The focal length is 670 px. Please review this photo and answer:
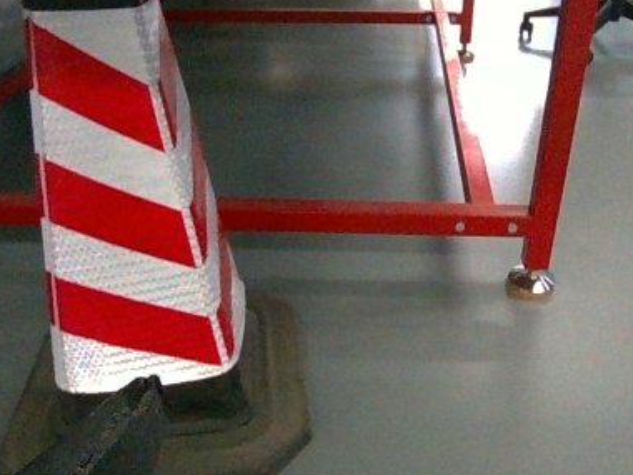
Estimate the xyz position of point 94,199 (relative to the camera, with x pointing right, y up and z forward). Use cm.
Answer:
(-22.6, 3.9, 70.1)

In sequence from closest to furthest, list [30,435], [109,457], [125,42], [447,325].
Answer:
[109,457] < [125,42] < [30,435] < [447,325]

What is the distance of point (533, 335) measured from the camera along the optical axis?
1002mm

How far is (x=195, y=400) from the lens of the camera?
0.812 m

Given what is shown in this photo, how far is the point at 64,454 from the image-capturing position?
85 mm

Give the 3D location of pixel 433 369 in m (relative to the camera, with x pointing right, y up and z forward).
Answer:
(0.169, -0.190, 0.949)

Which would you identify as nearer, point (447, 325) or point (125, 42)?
point (125, 42)

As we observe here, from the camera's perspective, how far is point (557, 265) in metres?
1.167

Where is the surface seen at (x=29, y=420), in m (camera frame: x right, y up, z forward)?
(-0.356, -0.229, 0.855)

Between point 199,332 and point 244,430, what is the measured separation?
0.474ft

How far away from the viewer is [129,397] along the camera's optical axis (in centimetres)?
9.7

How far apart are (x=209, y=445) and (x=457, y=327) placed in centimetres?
42.5

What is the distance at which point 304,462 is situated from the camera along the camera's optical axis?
2.673 ft

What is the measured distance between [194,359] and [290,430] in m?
0.152

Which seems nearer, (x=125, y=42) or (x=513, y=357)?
(x=125, y=42)

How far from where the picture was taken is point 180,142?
2.383ft

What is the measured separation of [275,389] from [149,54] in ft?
1.487

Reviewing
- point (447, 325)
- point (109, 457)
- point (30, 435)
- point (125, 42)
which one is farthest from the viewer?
point (447, 325)

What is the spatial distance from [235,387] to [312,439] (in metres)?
0.120

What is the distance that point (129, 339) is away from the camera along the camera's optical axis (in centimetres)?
76.7

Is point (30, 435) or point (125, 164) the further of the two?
point (30, 435)

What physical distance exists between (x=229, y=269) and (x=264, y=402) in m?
0.177

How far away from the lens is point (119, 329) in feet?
2.497
